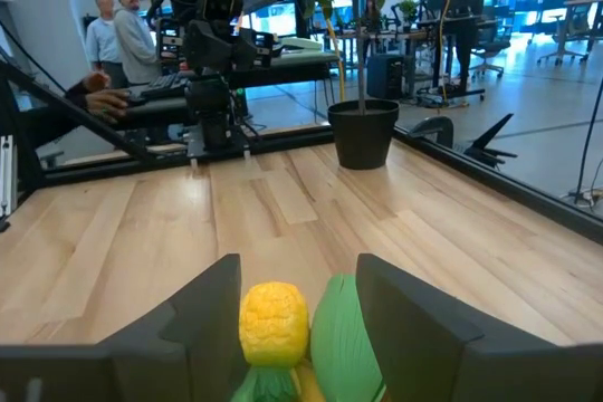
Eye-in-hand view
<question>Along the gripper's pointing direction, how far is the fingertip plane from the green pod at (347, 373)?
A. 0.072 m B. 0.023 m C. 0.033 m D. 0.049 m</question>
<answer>D.</answer>
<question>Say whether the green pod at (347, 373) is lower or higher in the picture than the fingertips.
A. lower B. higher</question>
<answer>A.</answer>
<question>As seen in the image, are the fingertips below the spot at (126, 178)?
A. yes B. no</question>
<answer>A.</answer>
